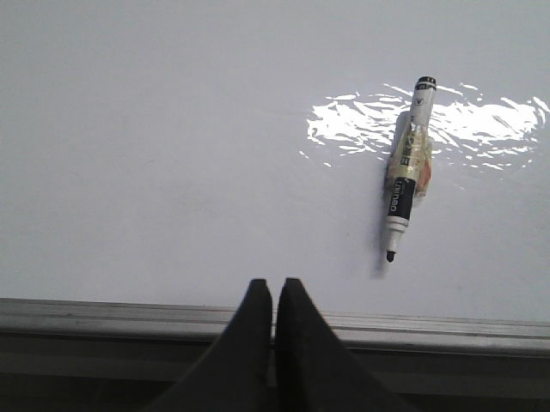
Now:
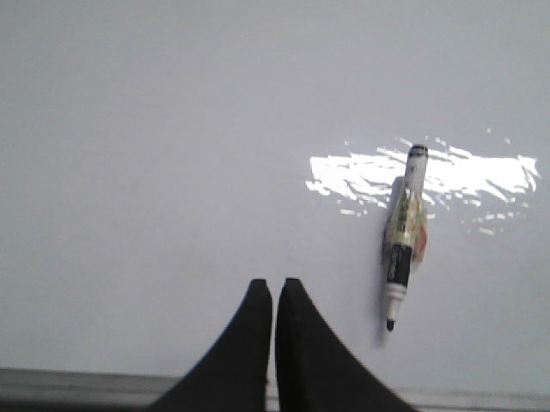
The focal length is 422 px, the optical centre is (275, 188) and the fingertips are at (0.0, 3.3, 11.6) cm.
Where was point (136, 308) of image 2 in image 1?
[133, 240]
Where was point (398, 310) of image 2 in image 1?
[399, 241]
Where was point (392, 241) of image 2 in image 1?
[395, 175]
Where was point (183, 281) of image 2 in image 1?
[180, 215]
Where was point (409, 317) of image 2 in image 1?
[410, 248]
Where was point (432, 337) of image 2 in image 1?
[432, 268]
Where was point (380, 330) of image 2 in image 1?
[380, 261]
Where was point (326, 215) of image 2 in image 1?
[327, 151]
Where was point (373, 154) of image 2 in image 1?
[377, 90]
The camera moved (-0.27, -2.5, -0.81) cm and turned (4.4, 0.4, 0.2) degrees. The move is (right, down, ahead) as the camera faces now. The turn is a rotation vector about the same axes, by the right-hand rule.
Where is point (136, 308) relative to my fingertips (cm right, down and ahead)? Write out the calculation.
Same point in image 1: (133, 240)
Lens distortion: small
Without the rotation = (133, 240) rotated by (-4.4, -0.4, -0.2) degrees = (128, 274)
Disparity in y = 274 - 308 = -34 px
Pixels from centre = 274 - 188 = 86 px
Depth = (focal length * move down - pixels from centre * move ahead) / disparity = (422 * (-2.5) - 86 * (-0.81)) / (-34) = (-1055 - (-69.66)) / (-34) = -985.34 / (-34) = 29.0 cm
Right of the camera = (x - centre x) * depth / focal length = (136 - 275) * 29.0 / 422 = -9.6 cm
Down from the camera = (y - centre y) * depth / focal length = (308 - 188) * 29.0 / 422 = 8.2 cm
Offset = (right, down, depth) - fingertips = (-9.6, 8.2, 29.0) - (0.0, 3.3, 11.6) = (-9.6, 4.9, 17.4) cm
Would the fingertips close on that exact spot? no
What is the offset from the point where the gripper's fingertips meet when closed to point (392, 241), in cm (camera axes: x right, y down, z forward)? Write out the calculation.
Same point in image 1: (395, 175)
Lens distortion: small
Without the rotation = (395, 175) rotated by (-4.4, -0.4, -0.2) degrees = (392, 207)
Disparity in y = 207 - 241 = -34 px
Pixels from centre = 207 - 188 = 19 px
Depth = (focal length * move down - pixels from centre * move ahead) / disparity = (422 * (-2.5) - 19 * (-0.81)) / (-34) = (-1055 - (-15.39)) / (-34) = -1039.61 / (-34) = 30.6 cm
Right of the camera = (x - centre x) * depth / focal length = (392 - 275) * 30.6 / 422 = 8.5 cm
Down from the camera = (y - centre y) * depth / focal length = (241 - 188) * 30.6 / 422 = 3.8 cm
Offset = (right, down, depth) - fingertips = (8.5, 3.8, 30.6) - (0.0, 3.3, 11.6) = (8.5, 0.5, 19.0) cm
Would the fingertips close on that exact spot? no
